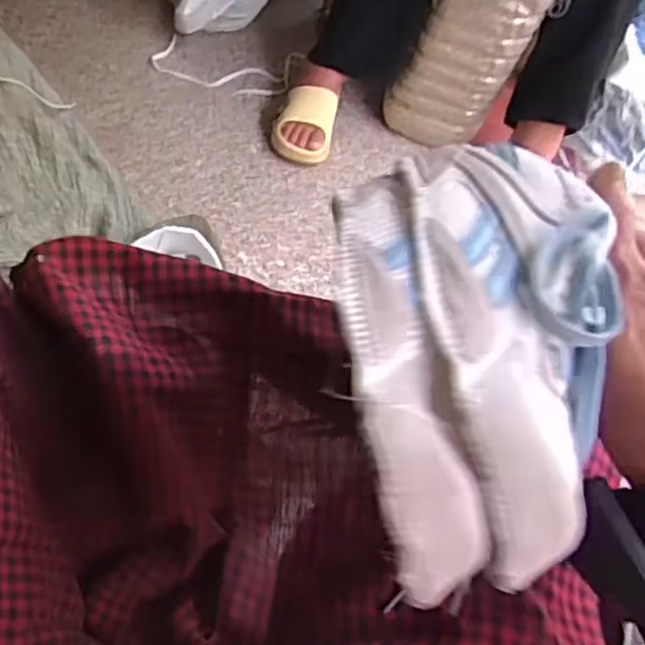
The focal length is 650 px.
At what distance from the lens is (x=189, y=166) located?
1.149m

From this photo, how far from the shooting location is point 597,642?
0.373m

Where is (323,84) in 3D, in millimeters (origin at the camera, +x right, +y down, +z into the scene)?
(-22, -406, 1249)

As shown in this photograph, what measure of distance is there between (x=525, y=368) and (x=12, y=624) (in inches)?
11.61

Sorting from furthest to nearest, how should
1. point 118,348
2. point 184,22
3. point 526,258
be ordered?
point 184,22 → point 118,348 → point 526,258

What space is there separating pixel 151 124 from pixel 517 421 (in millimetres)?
1074

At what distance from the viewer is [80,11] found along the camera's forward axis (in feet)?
4.435

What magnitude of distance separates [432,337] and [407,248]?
50 mm

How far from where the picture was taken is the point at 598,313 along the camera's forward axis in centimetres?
32.9

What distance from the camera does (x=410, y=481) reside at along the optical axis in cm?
23.0

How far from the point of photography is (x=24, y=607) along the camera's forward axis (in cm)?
32.9

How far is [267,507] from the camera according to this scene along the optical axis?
436 mm

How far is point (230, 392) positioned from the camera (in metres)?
0.432

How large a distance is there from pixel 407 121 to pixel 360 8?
200 millimetres

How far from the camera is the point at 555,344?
0.304m

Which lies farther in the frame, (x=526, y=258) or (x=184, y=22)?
(x=184, y=22)

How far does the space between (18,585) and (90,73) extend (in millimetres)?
1131

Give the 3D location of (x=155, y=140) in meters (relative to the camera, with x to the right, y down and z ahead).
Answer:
(-0.306, -0.315, 1.162)

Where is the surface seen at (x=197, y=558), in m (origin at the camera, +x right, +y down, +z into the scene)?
(-0.083, 0.156, 0.402)

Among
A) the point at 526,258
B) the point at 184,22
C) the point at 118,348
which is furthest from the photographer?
the point at 184,22

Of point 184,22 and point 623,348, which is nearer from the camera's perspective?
point 623,348

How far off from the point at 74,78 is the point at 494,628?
120.2 cm
